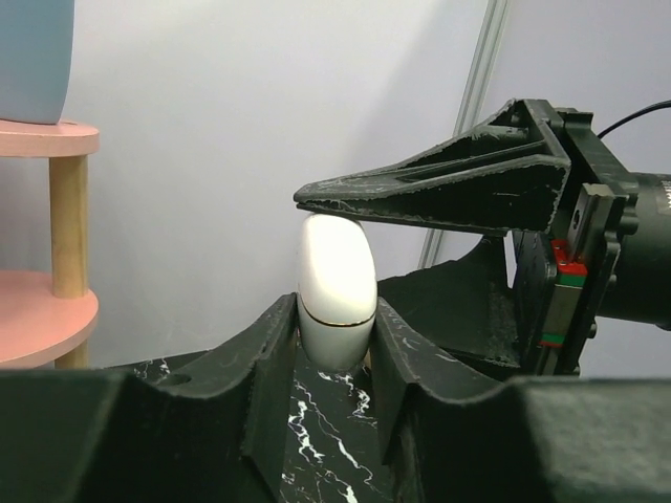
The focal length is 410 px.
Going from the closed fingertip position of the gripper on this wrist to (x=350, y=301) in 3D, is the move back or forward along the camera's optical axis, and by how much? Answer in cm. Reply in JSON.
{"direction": "back", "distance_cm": 3.6}

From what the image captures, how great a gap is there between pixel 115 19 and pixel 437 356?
0.544m

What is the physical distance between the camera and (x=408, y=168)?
149 mm

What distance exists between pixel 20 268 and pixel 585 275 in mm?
597

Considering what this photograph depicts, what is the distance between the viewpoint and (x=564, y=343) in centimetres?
13.1

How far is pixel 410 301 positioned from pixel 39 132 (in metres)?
0.291

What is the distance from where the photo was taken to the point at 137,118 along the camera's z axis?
51.1 centimetres

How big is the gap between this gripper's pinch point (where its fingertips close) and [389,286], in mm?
33

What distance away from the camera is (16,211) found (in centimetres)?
47.3

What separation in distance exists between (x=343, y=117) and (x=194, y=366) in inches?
25.84

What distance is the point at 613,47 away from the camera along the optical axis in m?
0.645

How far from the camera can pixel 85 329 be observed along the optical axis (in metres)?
0.365

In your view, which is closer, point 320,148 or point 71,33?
point 71,33

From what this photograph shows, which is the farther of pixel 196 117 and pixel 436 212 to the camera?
pixel 196 117

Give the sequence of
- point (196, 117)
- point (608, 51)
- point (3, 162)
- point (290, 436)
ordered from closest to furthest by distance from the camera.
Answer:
point (290, 436) → point (3, 162) → point (196, 117) → point (608, 51)

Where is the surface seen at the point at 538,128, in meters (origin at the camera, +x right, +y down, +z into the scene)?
(0.068, -0.043, 0.137)

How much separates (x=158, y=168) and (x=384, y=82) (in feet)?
1.324

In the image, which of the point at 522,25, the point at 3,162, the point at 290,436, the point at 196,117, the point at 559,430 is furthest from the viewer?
the point at 522,25

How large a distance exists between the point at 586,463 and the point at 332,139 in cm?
69.3

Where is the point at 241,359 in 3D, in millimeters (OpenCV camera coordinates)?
(-20, 22, 87)

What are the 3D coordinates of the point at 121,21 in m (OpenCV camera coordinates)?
(-0.248, -0.269, 0.464)

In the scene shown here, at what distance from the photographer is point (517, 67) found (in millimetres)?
772

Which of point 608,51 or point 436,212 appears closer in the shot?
point 436,212

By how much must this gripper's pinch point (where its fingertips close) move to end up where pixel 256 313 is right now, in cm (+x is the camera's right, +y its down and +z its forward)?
(-14.3, 8.6, 58.5)

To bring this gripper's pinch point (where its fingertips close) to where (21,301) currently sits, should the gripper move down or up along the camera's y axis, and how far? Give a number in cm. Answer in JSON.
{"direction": "down", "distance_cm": 2.4}

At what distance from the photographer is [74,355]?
1.368ft

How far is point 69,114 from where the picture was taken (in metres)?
0.469
